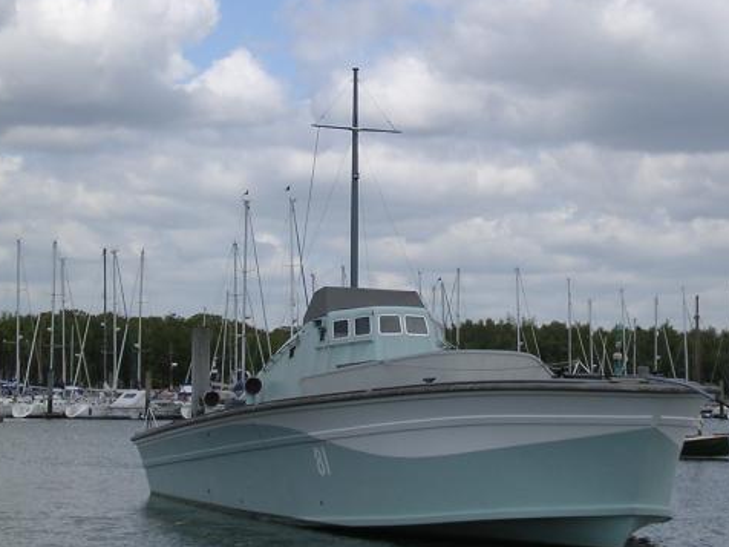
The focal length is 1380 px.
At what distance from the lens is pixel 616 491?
2119 centimetres

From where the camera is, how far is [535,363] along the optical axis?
2344cm

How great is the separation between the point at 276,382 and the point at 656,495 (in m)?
9.31

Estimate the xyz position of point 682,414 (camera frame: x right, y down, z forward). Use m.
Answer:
(4.94, 2.19, 21.29)

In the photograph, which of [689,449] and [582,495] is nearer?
[582,495]

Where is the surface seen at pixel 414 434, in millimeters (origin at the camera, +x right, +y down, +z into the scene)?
(800, 2588, 22151)

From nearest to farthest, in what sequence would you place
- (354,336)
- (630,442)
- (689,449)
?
(630,442) < (354,336) < (689,449)

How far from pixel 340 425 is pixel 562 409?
13.8 feet

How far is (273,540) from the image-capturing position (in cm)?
2509

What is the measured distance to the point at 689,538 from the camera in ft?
90.8

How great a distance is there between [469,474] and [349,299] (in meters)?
6.54

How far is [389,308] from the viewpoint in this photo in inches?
1020

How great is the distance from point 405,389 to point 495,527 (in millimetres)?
2674

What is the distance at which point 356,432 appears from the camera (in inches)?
909

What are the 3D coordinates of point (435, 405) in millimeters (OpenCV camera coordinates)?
(1125, 2082, 21762)

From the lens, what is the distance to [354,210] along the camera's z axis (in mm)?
29716

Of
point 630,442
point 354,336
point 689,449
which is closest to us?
point 630,442

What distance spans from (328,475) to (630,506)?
18.6 feet

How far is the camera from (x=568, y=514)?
69.8 ft

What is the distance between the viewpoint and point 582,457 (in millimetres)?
21064

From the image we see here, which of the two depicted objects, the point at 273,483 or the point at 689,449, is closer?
the point at 273,483

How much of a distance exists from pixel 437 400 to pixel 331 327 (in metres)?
5.21

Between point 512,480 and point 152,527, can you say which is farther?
point 152,527
